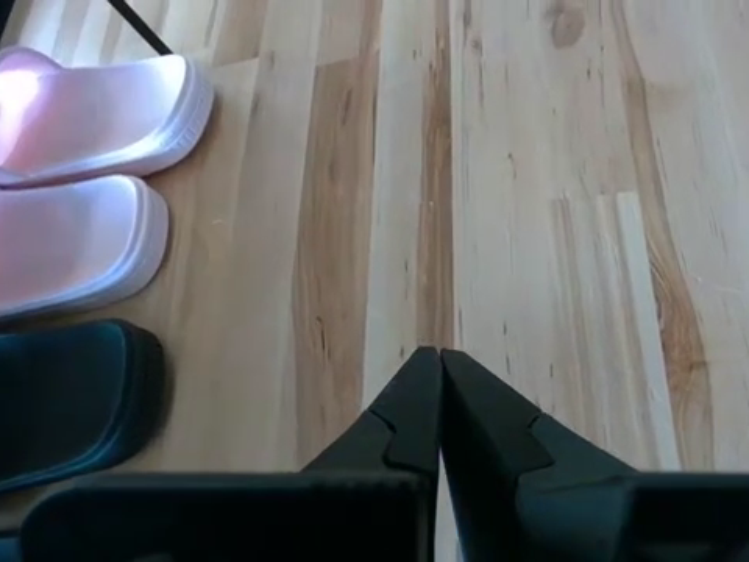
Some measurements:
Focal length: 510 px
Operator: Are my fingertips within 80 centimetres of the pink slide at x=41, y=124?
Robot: yes
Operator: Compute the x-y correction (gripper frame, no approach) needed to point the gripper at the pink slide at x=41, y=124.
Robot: 25.9 centimetres left / 4.3 centimetres up
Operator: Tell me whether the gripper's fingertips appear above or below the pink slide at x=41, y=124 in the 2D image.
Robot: below
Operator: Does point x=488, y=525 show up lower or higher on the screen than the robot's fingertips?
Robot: lower
